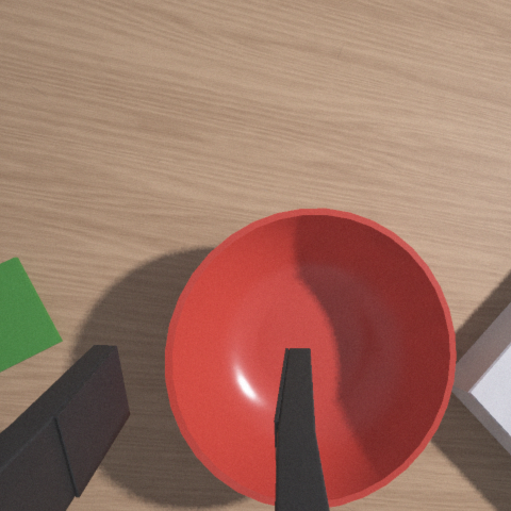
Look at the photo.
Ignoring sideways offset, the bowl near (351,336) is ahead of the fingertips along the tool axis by 102 millimetres.
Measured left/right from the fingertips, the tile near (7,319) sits 115 millimetres to the left.
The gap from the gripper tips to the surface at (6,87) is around 192 millimetres.
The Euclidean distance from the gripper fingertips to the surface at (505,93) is 249 millimetres.
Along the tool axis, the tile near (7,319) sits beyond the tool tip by 75 millimetres.
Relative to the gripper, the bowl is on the right.
